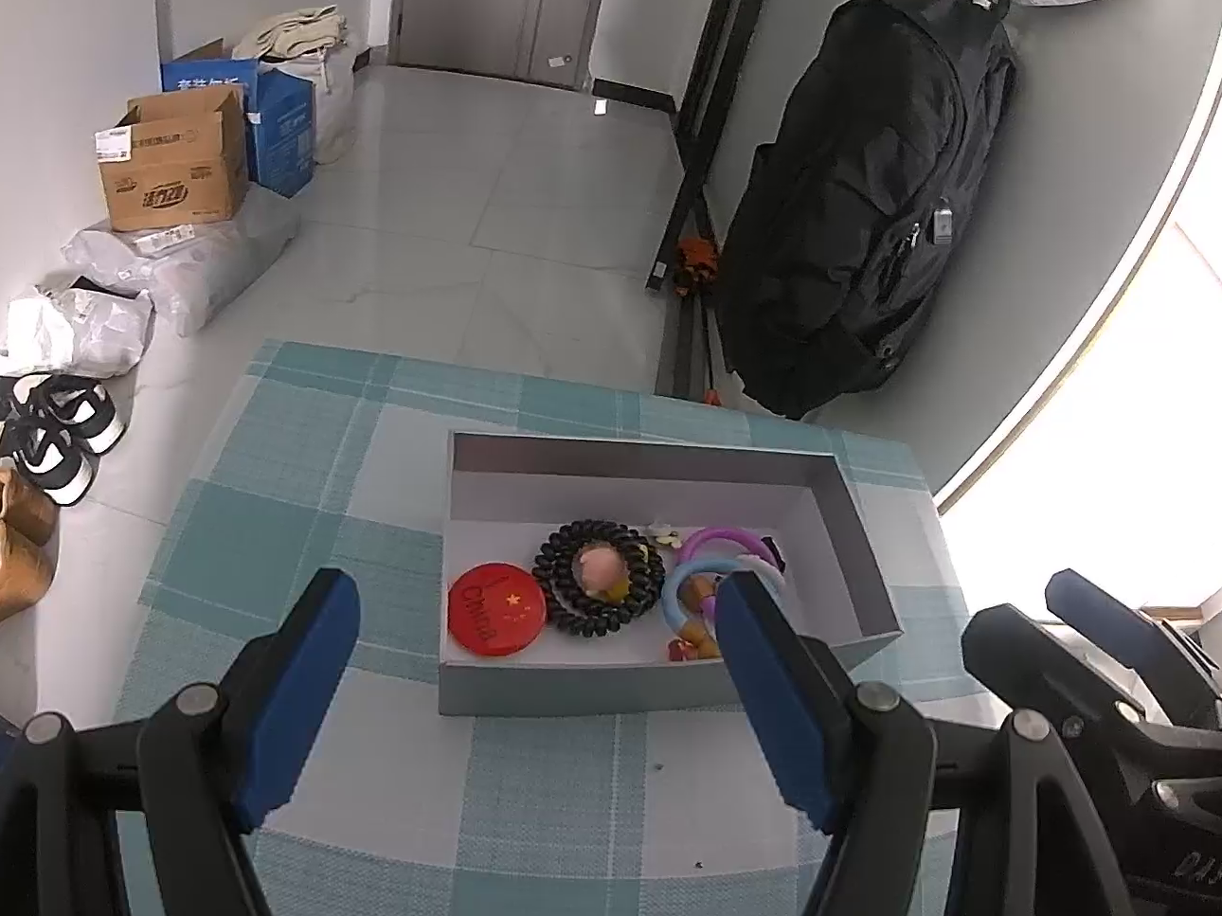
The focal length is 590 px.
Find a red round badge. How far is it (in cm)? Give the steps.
Position in the image: (494, 601)
Edges: (448, 609), (545, 609)
Span in pixels = 545 - 448 = 97 px
Physical span: about 4.0 cm
Distance from the camera = focal length * physical span / span in pixels = 590 * 4.0 / 97 = 24.3 cm
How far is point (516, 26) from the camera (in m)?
1.931
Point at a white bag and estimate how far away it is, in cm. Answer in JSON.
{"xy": [194, 268], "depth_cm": 84.3}
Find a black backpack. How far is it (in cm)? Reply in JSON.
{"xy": [853, 217], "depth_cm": 41.0}
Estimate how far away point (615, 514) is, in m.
0.272
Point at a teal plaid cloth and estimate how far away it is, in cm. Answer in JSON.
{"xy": [458, 867], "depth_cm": 16.8}
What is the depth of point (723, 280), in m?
0.631
